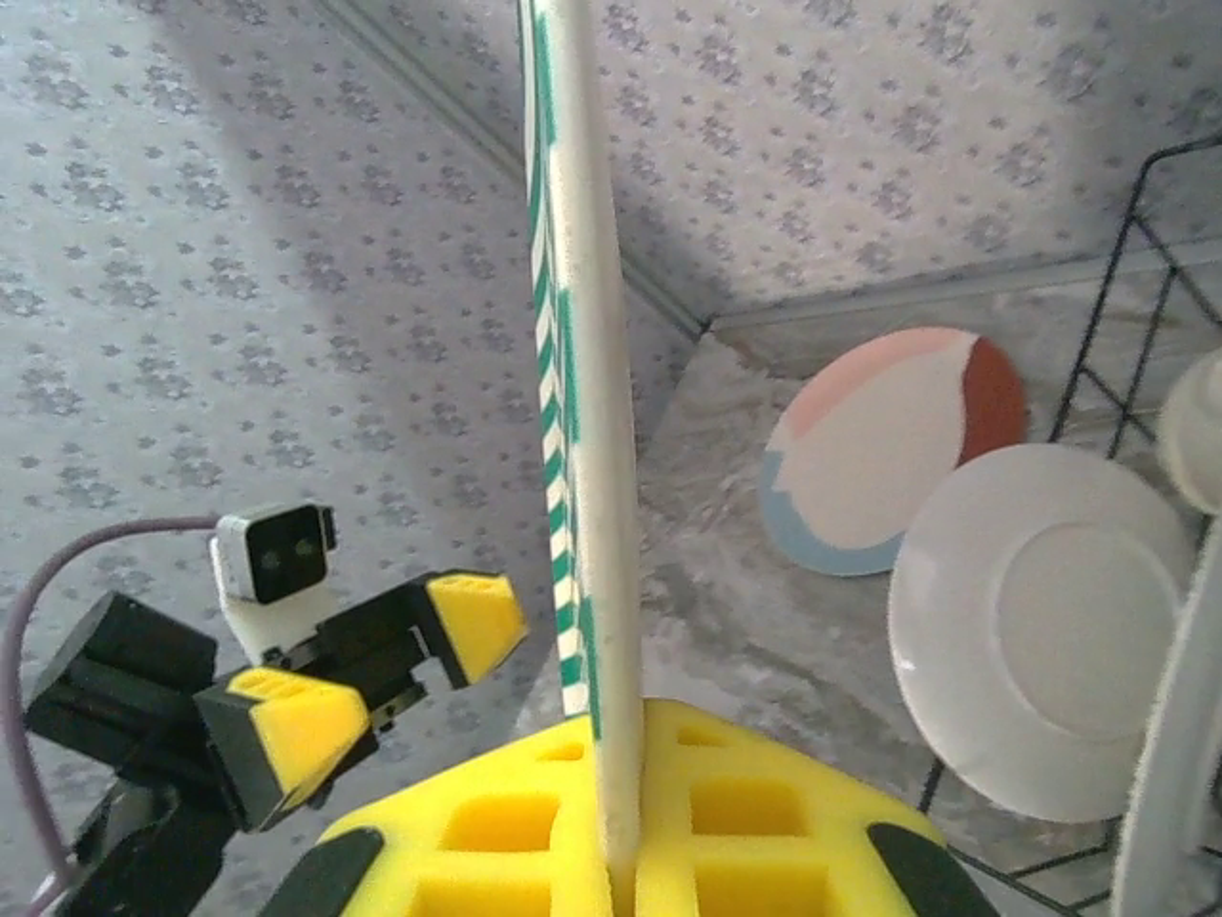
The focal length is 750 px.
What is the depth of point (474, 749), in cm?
88.6
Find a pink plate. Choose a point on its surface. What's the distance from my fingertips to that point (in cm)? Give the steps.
Where the fingertips would meet: pixel (621, 741), depth ≈ 9.3 cm
Pink plate: pixel (869, 449), depth ≈ 67.8 cm
Ahead = object depth - fingertip depth = 67.8 - 9.3 = 58.5 cm
Right of the fingertips ≈ 23.2 cm
Down from the fingertips ≈ -4.4 cm
Distance = √(ahead² + right² + down²) = √(58.5² + 23.2² + (-4.4)²) = 63.1 cm
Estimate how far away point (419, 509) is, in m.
0.836
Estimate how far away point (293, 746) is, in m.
0.272
